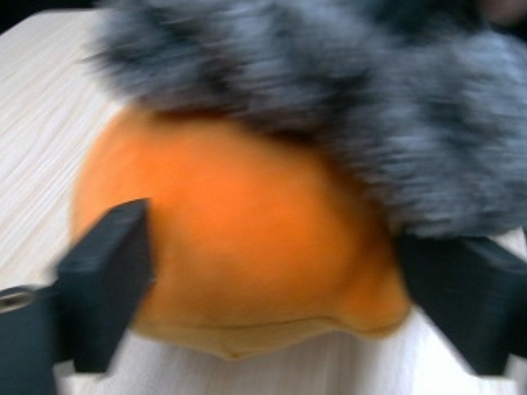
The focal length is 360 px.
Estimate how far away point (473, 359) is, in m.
0.070
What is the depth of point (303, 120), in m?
0.079
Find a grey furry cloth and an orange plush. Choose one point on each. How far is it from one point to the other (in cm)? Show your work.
Grey furry cloth: at (420, 106), depth ≈ 7.8 cm
Orange plush: at (277, 272), depth ≈ 8.3 cm
Gap in the image plane ≈ 4.9 cm
Depth gap = 8.3 - 7.8 = 0.5 cm
Straight-line distance = √(gap in the image plane² + depth gap²) = √(4.9² + 0.5²) = 4.9 cm
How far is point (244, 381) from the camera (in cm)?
16.0
